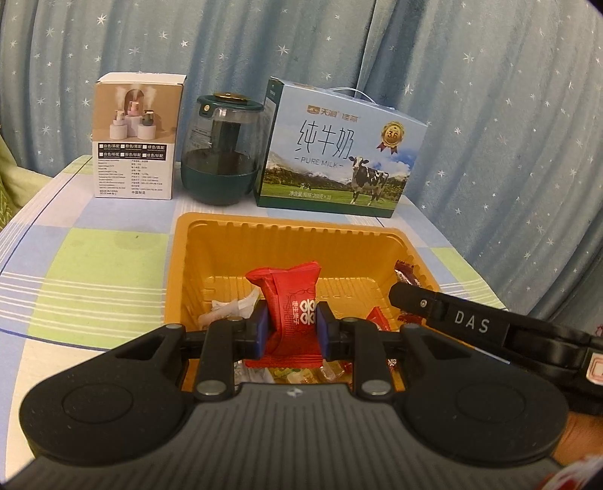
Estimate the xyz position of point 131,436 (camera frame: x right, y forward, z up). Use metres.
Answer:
(-0.033, 0.039, -0.039)

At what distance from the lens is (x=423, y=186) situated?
28.41 inches

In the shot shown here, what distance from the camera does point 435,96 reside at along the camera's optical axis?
588 mm

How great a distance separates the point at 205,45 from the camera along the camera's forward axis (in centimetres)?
55.4

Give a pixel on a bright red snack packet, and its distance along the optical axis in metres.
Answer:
(292,302), 0.148 metres

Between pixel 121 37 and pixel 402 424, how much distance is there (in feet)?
3.01

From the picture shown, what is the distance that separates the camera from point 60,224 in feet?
0.97

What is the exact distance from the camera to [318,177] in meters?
0.46

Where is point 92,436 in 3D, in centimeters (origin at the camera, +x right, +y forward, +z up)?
(-4.1, 3.5, -4.0)

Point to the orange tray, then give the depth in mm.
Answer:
(177, 264), 221 mm

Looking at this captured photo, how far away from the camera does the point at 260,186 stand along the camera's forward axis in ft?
1.47

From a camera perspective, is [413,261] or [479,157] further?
[479,157]

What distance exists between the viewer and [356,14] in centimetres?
44.1

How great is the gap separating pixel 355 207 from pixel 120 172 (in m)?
0.41

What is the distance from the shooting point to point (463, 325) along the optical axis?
0.11 m

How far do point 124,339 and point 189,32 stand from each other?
27.05 inches

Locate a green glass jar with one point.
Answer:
(222, 151)

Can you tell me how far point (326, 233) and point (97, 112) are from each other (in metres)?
0.36

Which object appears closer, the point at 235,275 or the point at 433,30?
the point at 235,275

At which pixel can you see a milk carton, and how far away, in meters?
[338, 151], 0.440 meters

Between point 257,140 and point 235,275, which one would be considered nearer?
point 235,275

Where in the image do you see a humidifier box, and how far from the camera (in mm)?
[136,140], 344 mm
